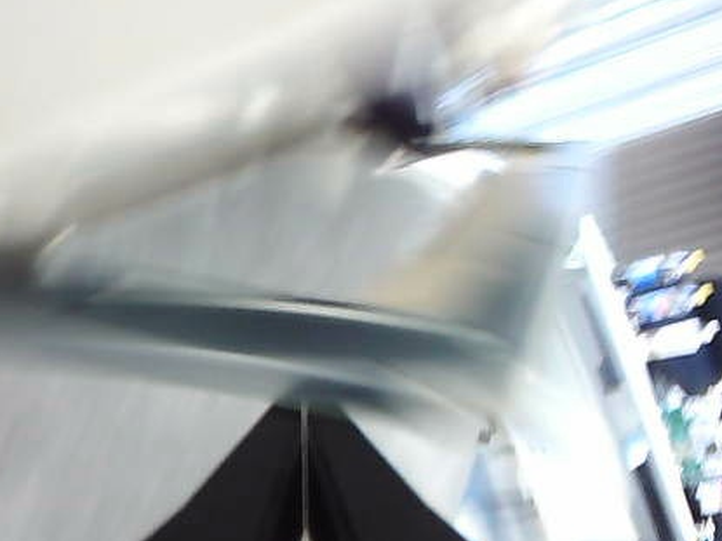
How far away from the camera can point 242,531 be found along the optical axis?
0.083 m

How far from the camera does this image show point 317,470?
102 mm

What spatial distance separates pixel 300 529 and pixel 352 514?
1.60 inches

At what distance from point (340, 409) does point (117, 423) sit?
21.7 cm

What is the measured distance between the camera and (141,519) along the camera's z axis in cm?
30.9

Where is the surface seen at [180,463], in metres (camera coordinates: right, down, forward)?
(-0.077, 0.082, 0.338)

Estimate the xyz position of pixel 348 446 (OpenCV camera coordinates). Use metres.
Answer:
(-0.002, 0.022, 0.102)

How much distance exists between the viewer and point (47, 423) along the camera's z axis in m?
0.275

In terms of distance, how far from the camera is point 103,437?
0.298 meters

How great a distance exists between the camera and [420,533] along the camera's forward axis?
8.2 cm

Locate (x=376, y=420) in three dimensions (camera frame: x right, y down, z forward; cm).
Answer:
(0.3, 3.5, 18.6)

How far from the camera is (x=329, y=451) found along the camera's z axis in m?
0.101

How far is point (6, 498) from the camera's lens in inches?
9.95

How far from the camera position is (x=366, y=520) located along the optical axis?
0.084m
